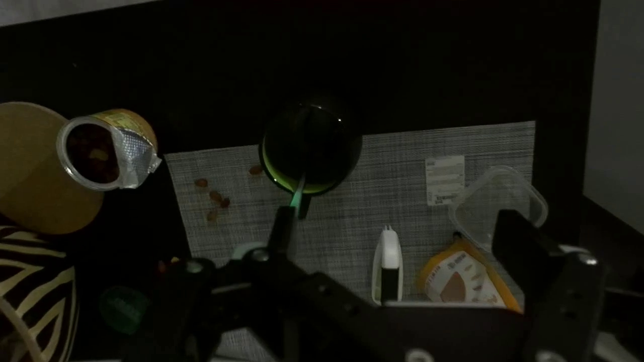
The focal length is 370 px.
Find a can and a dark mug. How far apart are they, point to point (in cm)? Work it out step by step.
Can: at (106, 141), depth ~ 44.1 cm
Dark mug: at (312, 140), depth ~ 35.1 cm
Difference in the image plane ~ 24.9 cm
Depth difference = 44.1 - 35.1 = 9.0 cm
Straight-line distance = sqrt(difference in the image plane**2 + depth difference**2) = sqrt(24.9**2 + 9.0**2) = 26.5 cm
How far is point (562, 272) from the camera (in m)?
0.10
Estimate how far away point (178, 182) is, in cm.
48.9
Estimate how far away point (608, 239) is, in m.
0.49
